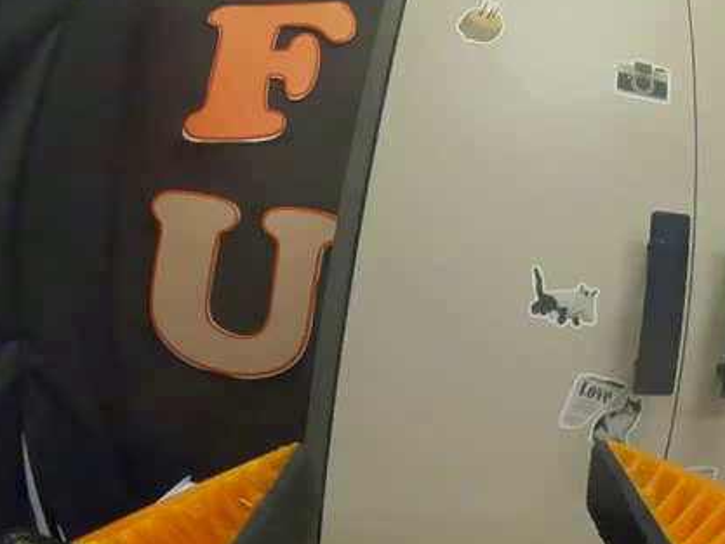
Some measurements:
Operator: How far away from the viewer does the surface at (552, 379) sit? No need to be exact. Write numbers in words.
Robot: Thirty-three centimetres
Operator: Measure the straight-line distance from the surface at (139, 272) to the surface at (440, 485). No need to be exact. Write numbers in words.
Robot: Sixty-five centimetres
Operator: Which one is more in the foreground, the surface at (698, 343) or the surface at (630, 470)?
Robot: The surface at (630, 470)
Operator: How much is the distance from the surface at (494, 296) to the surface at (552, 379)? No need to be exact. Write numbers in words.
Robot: Seven centimetres
